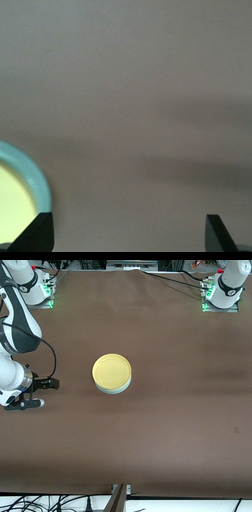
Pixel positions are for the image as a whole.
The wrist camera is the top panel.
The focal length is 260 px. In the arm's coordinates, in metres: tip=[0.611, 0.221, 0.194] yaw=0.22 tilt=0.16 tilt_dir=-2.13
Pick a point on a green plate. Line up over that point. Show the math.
Green plate: pixel (27, 169)
Where the gripper would land: (156, 137)
Error right in the image ≈ -0.182 m
Error up in the image ≈ -0.045 m
Image right, in the arm's axes = (cos(yaw), sin(yaw)) = (cos(0.22), sin(0.22)) = (0.976, 0.218)
Image up, in the arm's axes = (-sin(yaw), cos(yaw)) = (-0.218, 0.976)
Move = error right · image right + error up · image up = -0.182 · (0.976, 0.218) + (-0.045) · (-0.218, 0.976) = (-0.168, -0.084) m
Goal = tip + move = (0.611, 0.221) + (-0.168, -0.084) = (0.443, 0.137) m
Distance to move = √((-0.168)² + (-0.084)²) = 0.188 m
Lined up before the move (within 0.02 m)? 0.188 ≥ 0.02, so no
